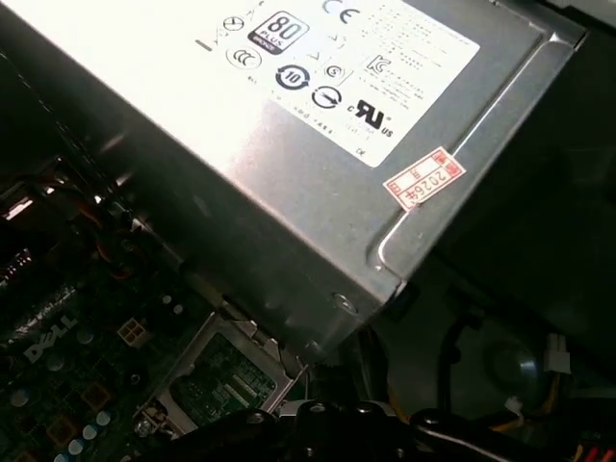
Work out whether the grey power supply located at [318, 126] or the surface at [583, 278] is the more distant one.
Answer:
The surface at [583, 278].
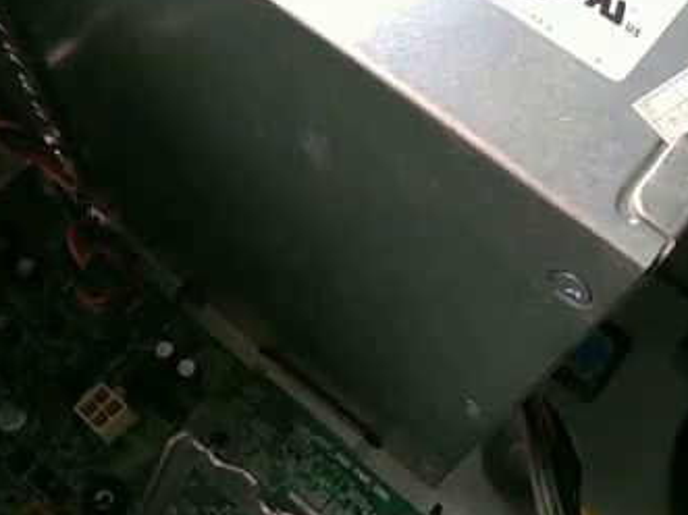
Work out whether the surface at [229, 7] or the surface at [381, 393] is the more distant one.
Answer:
The surface at [381, 393].
